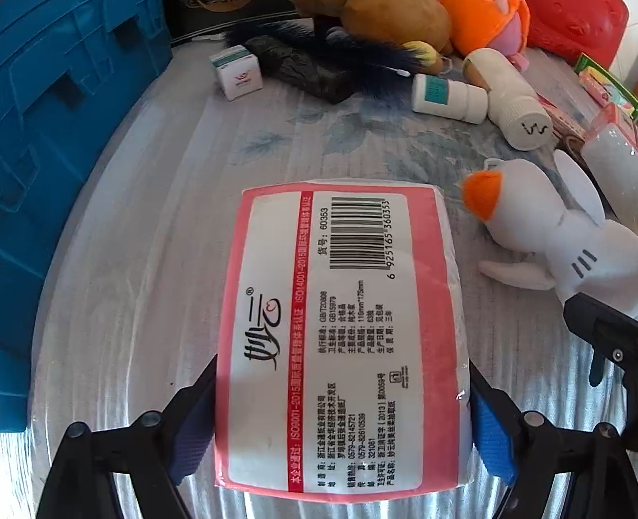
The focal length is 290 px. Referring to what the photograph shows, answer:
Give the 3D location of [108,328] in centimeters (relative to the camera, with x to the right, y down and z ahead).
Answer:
(-12.8, 3.9, 13.9)

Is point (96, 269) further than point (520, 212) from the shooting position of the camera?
Yes

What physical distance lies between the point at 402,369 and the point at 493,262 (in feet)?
0.308

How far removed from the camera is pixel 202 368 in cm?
12.6

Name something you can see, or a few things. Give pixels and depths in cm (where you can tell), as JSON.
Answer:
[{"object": "blue crate", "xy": [30, 146]}, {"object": "tabletop", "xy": [159, 222], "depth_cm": 17.0}]

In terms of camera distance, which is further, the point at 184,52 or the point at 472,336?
the point at 184,52

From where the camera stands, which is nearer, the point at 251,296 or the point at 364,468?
the point at 364,468

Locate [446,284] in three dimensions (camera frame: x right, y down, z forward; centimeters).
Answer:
(4.2, 0.8, 9.0)

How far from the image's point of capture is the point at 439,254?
94 millimetres

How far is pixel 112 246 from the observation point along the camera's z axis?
0.548ft

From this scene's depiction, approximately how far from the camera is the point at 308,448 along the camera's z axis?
0.071 metres

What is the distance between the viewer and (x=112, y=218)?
0.587ft

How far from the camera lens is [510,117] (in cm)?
16.6

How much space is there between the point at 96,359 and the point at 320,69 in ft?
0.859

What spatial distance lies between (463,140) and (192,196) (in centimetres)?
19.4

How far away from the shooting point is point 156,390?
0.122 meters

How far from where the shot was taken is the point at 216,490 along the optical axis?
3.87 inches
